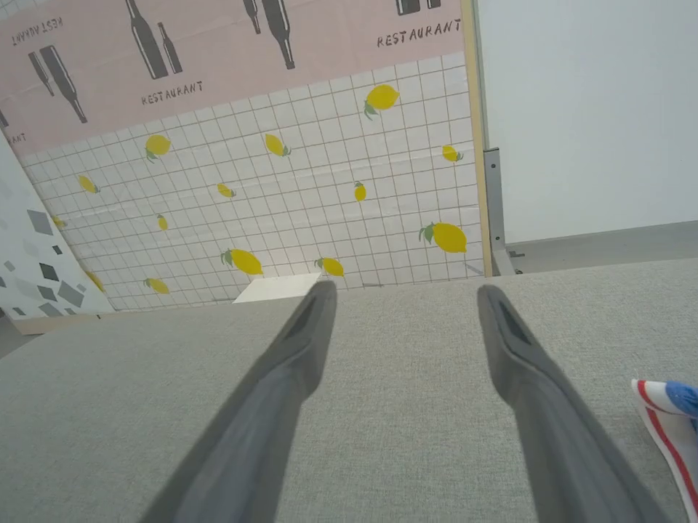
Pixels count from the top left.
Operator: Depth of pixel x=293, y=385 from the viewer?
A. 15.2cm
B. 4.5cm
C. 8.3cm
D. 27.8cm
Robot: C. 8.3cm
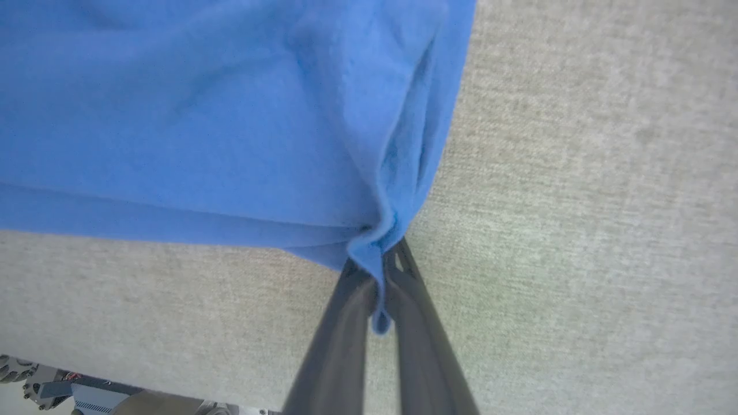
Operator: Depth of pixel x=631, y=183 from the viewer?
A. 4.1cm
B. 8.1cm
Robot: B. 8.1cm
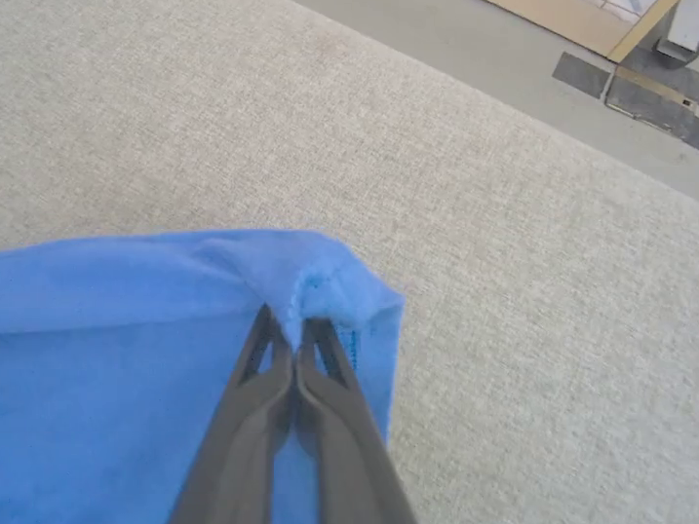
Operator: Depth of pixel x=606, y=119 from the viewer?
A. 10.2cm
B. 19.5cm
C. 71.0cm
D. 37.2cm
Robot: C. 71.0cm
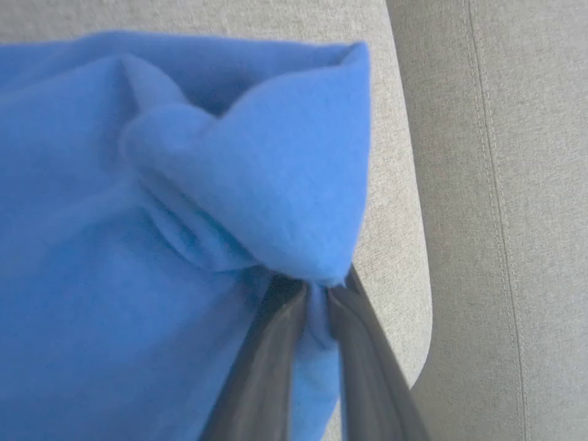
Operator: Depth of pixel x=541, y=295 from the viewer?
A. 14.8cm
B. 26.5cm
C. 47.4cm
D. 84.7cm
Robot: B. 26.5cm
